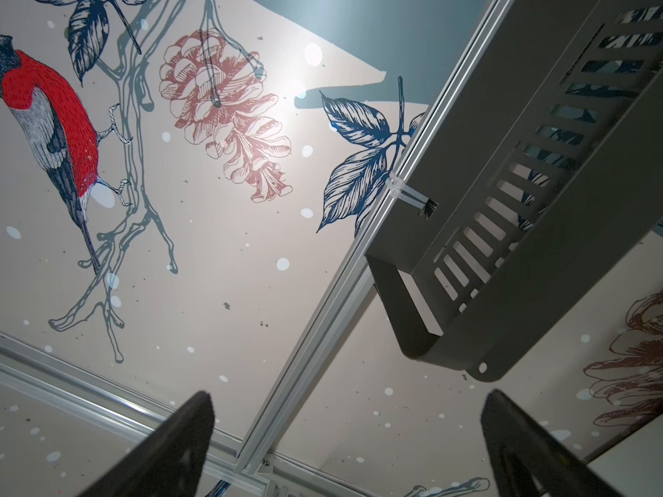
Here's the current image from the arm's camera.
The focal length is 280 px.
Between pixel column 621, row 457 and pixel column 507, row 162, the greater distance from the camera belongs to pixel column 621, row 457.
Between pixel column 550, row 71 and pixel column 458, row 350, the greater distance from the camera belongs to pixel column 550, row 71.
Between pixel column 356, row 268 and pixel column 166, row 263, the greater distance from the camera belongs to pixel column 166, row 263.
